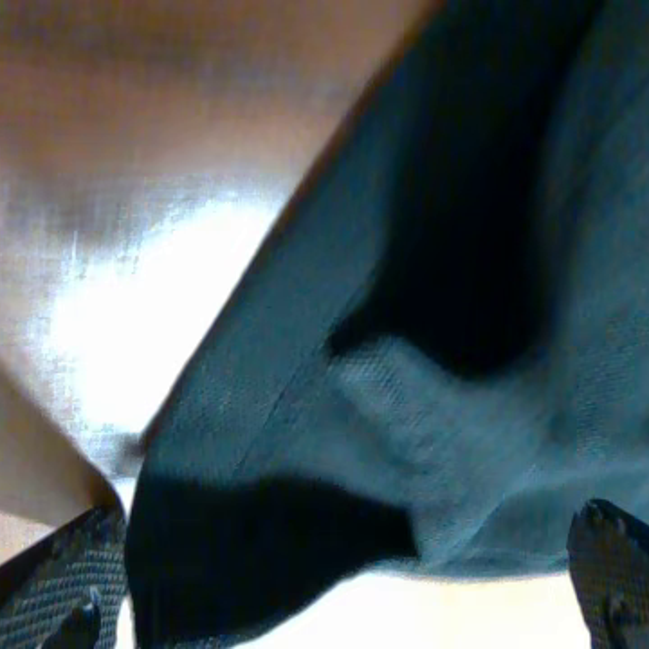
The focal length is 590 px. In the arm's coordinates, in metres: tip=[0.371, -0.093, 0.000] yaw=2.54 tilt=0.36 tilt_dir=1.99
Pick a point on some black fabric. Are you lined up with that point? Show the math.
Black fabric: pixel (575, 305)
Where the gripper would land: (328, 486)
Error right in the image: about 0.040 m
Error up in the image: about 0.031 m
Image right, in the arm's axes = (cos(yaw), sin(yaw)) = (cos(2.54), sin(2.54)) = (-0.824, 0.566)
Image up, in the arm's axes = (-sin(yaw), cos(yaw)) = (-0.566, -0.824)
Move = error right * image right + error up * image up = 0.040 * (-0.824, 0.566) + 0.031 * (-0.566, -0.824) = (-0.051, -0.003) m
Target = tip + move = (0.371, -0.093) + (-0.051, -0.003) = (0.320, -0.096) m
Distance to move = sqrt((-0.051)^2 + (-0.003)^2) = 0.051 m
Lined up (within 0.02 m)? 0.051 >= 0.02, so no
